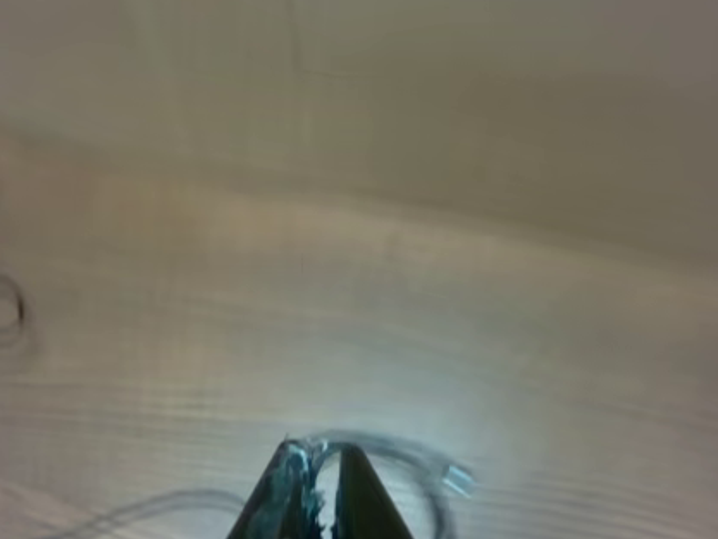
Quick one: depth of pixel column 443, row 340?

It's about 58.1 cm away.

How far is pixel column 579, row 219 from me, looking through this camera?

Pixel column 579, row 219 sits about 58.9 cm away.

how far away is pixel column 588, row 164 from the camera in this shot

I'd estimate 52.5 cm.

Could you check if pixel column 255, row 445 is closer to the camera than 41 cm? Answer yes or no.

no

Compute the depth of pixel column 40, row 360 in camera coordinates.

56.2 cm from the camera.

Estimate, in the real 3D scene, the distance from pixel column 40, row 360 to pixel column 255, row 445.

Close to 24.6 cm.

